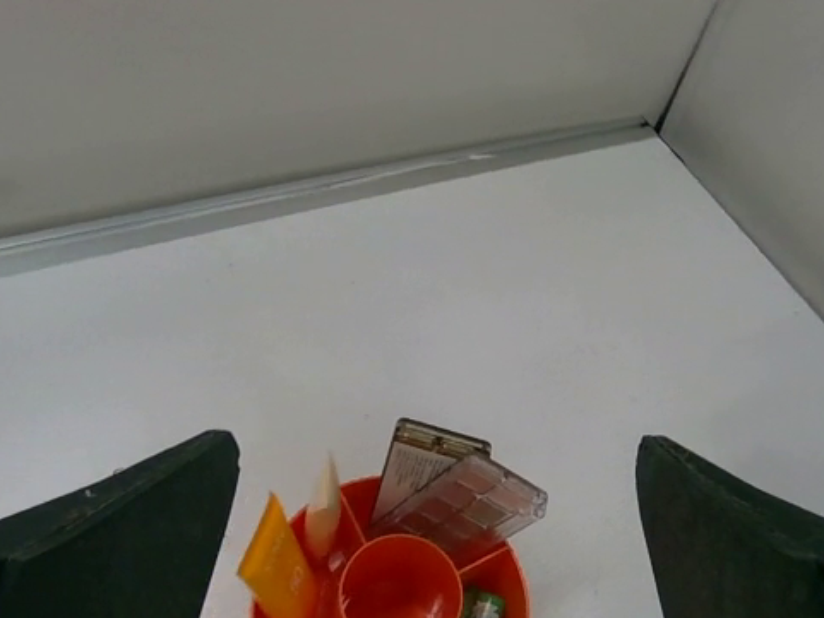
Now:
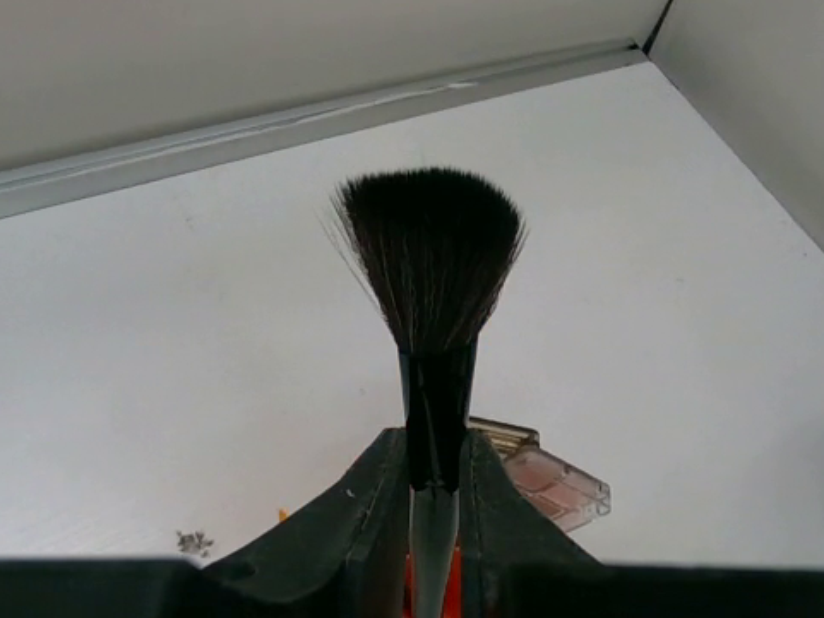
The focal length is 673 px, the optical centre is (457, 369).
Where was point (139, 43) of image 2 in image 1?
[201, 120]
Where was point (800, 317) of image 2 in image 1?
[789, 371]
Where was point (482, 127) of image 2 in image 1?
[495, 193]
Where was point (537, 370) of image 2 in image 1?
[527, 406]
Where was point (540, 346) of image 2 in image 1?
[532, 386]
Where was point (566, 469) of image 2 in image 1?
[505, 475]
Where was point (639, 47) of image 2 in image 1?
[651, 124]
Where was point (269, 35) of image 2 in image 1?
[310, 113]
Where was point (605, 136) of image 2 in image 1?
[610, 202]
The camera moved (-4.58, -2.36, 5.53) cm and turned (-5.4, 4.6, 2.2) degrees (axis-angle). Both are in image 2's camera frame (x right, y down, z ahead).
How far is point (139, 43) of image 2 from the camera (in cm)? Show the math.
In image 1: (201, 120)
Lens distortion: small
Corrected for the turn = (201, 120) rotated by (5.4, -4.6, -2.2) degrees = (113, 46)
Parallax in x = 113 − 139 = -26 px
Pixels from centre = 113 − 457 = -344 px
Depth = (focal length × move right − pixels from centre × move ahead) / parallax = (673 × (-4.58) − (-344) × 5.53) / (-26) = (-3082.34 − (-1902.32)) / (-26) = -1180.02 / (-26) = 45.4 cm
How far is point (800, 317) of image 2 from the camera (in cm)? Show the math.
In image 1: (789, 371)
Lens distortion: small
Corrected for the turn = (789, 371) rotated by (5.4, -4.6, -2.2) degrees = (724, 297)
Parallax in x = 724 − 800 = -76 px
Pixels from centre = 724 − 457 = 267 px
Depth = (focal length × move right − pixels from centre × move ahead) / parallax = (673 × (-4.58) − 267 × 5.53) / (-76) = (-3082.34 − 1476.51) / (-76) = -4558.85 / (-76) = 60.0 cm
